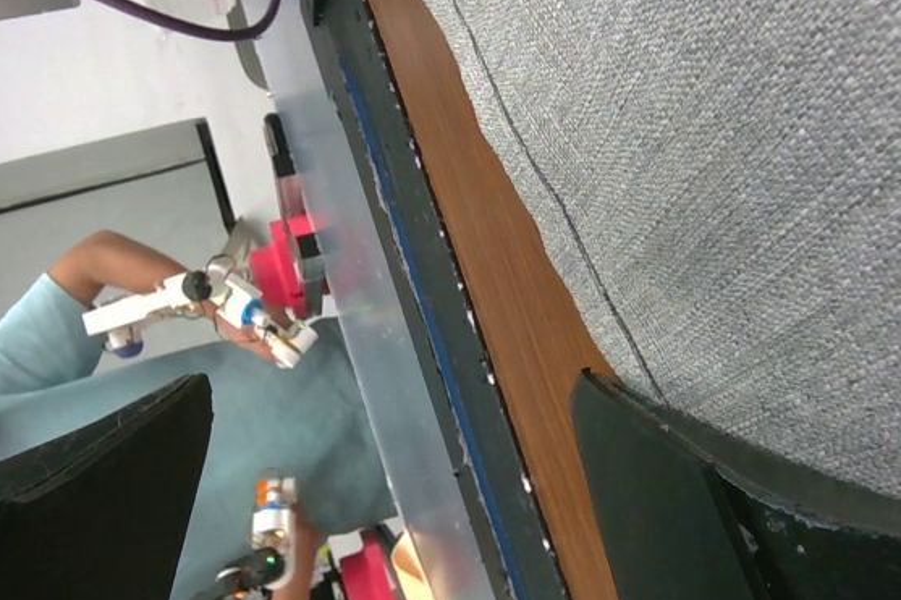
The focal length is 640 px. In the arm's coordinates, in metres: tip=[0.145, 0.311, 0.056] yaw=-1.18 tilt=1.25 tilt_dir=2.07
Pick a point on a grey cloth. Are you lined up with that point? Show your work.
Grey cloth: at (683, 76)
Spot straight below the gripper: (583, 327)
Offset right in the picture ≈ 0.001 m
Offset up in the picture ≈ 0.074 m
Picture right, in the arm's axes = (cos(yaw), sin(yaw)) = (cos(-1.18), sin(-1.18)) = (0.381, -0.925)
Picture up, in the arm's axes = (-sin(yaw), cos(yaw)) = (0.925, 0.381)
Move = offset right * picture right + offset up * picture up = 0.001 * (0.381, -0.925) + 0.074 * (0.925, 0.381) = (0.069, 0.027) m
New position = tip + move = (0.145, 0.311) + (0.069, 0.027) = (0.214, 0.338) m
Length of the move = sqrt(0.069^2 + 0.027^2) = 0.074 m
Lined up (within 0.02 m)? 0.074 >= 0.02, so no
